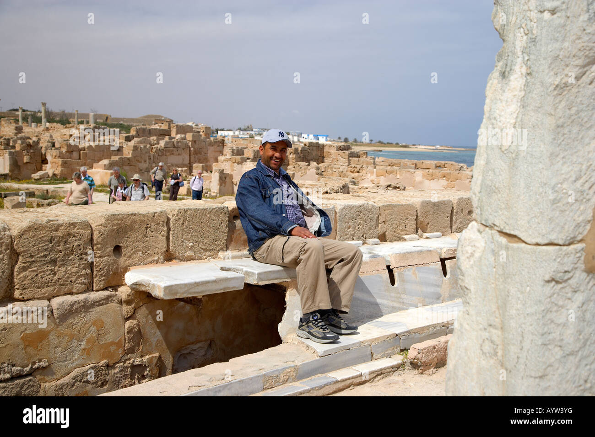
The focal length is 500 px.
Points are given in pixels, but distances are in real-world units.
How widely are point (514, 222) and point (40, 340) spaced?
3.20 m

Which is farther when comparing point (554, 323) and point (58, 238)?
point (58, 238)

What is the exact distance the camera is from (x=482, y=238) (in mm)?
2535

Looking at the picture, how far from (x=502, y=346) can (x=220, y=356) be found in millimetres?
3056

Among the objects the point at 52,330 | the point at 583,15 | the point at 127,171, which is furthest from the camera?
the point at 127,171

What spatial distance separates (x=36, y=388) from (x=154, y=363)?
92cm

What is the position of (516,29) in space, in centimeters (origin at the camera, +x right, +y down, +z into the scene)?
(103, -89, 235)

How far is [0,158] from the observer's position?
20375 millimetres

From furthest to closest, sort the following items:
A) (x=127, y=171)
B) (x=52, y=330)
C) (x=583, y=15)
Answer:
(x=127, y=171)
(x=52, y=330)
(x=583, y=15)

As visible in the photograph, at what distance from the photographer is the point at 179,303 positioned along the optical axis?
439 centimetres

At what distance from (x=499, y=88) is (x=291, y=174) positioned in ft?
57.5

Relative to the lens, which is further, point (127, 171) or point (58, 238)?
point (127, 171)

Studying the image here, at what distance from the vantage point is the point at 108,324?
3910mm

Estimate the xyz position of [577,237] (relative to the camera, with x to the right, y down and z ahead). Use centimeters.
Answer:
(128, 9, 229)

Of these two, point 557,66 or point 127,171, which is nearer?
point 557,66

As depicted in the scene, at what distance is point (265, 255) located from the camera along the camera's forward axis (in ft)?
13.6

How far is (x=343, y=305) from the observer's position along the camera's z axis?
4.02 m

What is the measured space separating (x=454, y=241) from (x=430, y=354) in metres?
2.40

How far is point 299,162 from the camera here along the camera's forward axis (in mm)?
23250

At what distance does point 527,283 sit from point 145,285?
2705mm

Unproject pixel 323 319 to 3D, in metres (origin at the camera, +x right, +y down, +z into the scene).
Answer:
(0.21, 0.82, 4.04)

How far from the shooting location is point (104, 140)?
23641 mm

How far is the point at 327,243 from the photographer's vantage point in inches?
163
